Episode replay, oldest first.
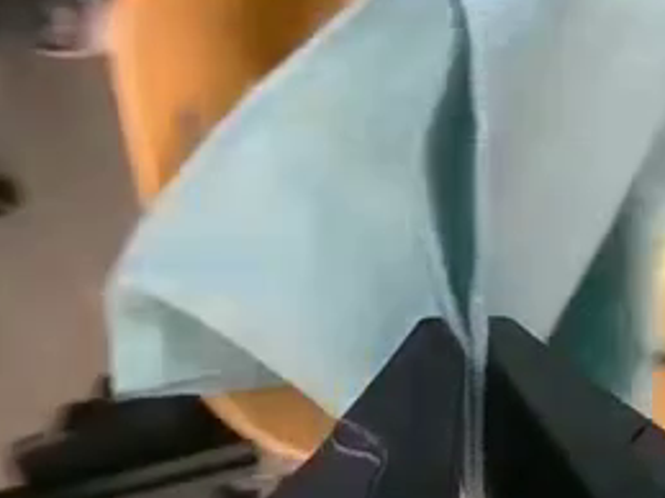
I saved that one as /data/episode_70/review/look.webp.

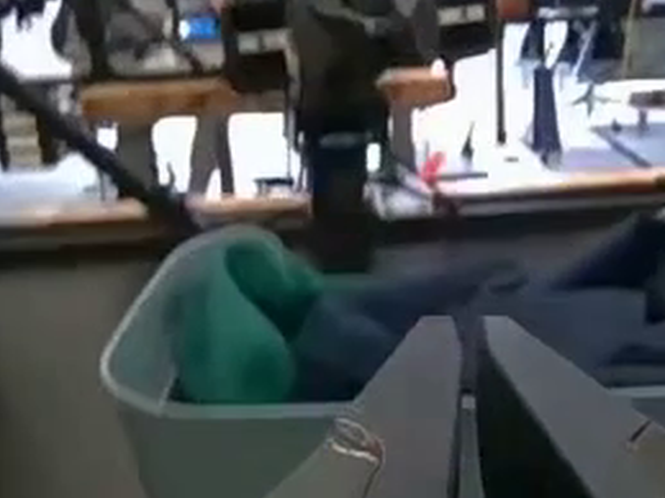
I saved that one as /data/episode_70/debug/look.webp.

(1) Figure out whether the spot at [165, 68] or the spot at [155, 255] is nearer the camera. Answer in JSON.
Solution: {"result": "spot at [155, 255]"}
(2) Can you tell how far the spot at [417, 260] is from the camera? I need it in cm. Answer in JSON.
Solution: {"result_cm": 70.5}
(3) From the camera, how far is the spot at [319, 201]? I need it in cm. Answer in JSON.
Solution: {"result_cm": 76.1}
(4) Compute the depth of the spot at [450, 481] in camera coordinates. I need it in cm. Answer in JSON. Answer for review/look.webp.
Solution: {"result_cm": 6.7}
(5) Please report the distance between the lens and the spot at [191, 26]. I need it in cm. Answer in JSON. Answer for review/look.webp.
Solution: {"result_cm": 27.9}
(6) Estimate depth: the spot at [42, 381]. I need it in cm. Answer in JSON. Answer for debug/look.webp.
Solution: {"result_cm": 55.3}
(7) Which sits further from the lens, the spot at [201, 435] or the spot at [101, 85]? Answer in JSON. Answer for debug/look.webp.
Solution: {"result": "spot at [101, 85]"}
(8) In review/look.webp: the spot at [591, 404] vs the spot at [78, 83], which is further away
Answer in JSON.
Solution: {"result": "spot at [78, 83]"}
